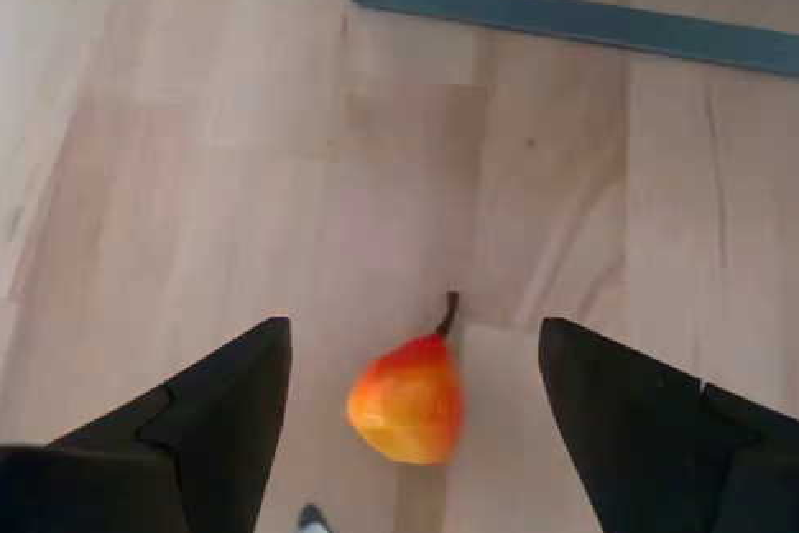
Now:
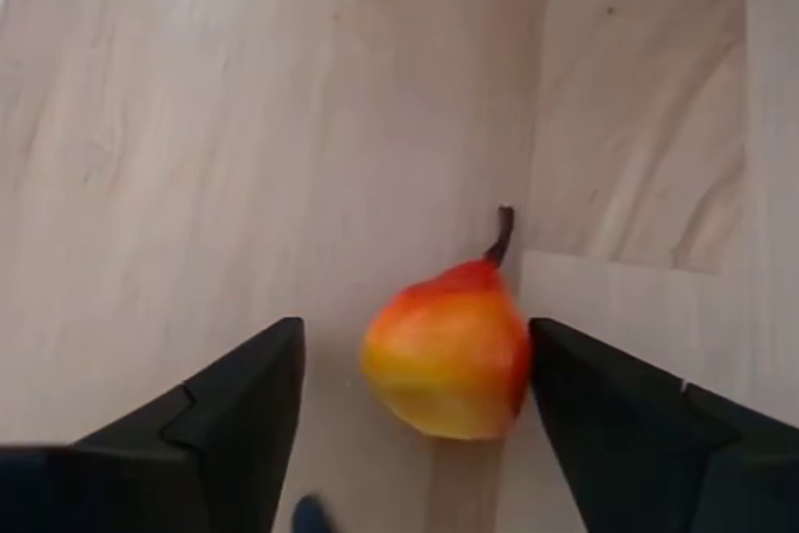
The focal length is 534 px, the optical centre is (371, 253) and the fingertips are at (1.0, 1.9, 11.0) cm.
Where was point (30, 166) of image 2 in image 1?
[95, 258]
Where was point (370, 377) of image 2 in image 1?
[353, 421]
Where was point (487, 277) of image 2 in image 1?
[431, 353]
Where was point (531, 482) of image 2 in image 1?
[468, 493]
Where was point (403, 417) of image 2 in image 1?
[376, 447]
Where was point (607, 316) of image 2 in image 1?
[523, 373]
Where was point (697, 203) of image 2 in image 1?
[589, 289]
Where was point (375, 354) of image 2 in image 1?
[356, 406]
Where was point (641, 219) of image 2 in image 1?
[549, 301]
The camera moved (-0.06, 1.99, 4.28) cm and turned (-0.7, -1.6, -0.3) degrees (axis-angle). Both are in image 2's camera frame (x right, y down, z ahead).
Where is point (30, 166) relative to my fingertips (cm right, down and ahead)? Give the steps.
In image 1: (95, 258)
Lens distortion: small
With the camera's turn undone = (95, 258) rotated by (0.7, 1.6, 0.3) degrees = (114, 250)
Disparity in x = 114 − 30 = 84 px
Pixels from centre = 114 − 371 = -257 px
Depth = (focal length × move right − pixels from centre × move ahead) ÷ disparity = (534 × (-0.06) − (-257) × 4.28) ÷ 84 = (-32.04 − (-1099.96)) ÷ 84 = 1067.92 ÷ 84 = 12.7 cm
Right of the camera = (x − centre x) × depth ÷ focal length = (30 − 371) × 12.7 ÷ 534 = -8.1 cm
Down from the camera = (y − centre y) × depth ÷ focal length = (166 − 253) × 12.7 ÷ 534 = -2.1 cm
From the fingertips = (right, down, depth) − fingertips = (-8.1, -2.1, 12.7) − (1.0, 1.9, 11.0) = (-9.1, -4.0, 1.7) cm
Would the fingertips close on that exact spot? no
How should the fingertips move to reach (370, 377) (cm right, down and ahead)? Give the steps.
In image 1: (353, 421)
Lens distortion: small
With the camera's turn undone = (353, 421) rotated by (0.7, 1.6, 0.3) degrees = (367, 414)
Disparity in y = 414 − 377 = 37 px
Pixels from centre = 414 − 253 = 161 px
Depth = (focal length × move down − pixels from centre × move ahead) ÷ disparity = (534 × 1.99 − 161 × 4.28) ÷ 37 = (1062.66 − 689.08) ÷ 37 = 373.58 ÷ 37 = 10.1 cm
Right of the camera = (x − centre x) × depth ÷ focal length = (370 − 371) × 10.1 ÷ 534 = 0.0 cm
Down from the camera = (y − centre y) × depth ÷ focal length = (377 − 253) × 10.1 ÷ 534 = 2.3 cm
From the fingertips = (right, down, depth) − fingertips = (0.0, 2.3, 10.1) − (1.0, 1.9, 11.0) = (-1.0, 0.4, -0.9) cm
Would the fingertips close on that exact spot? yes
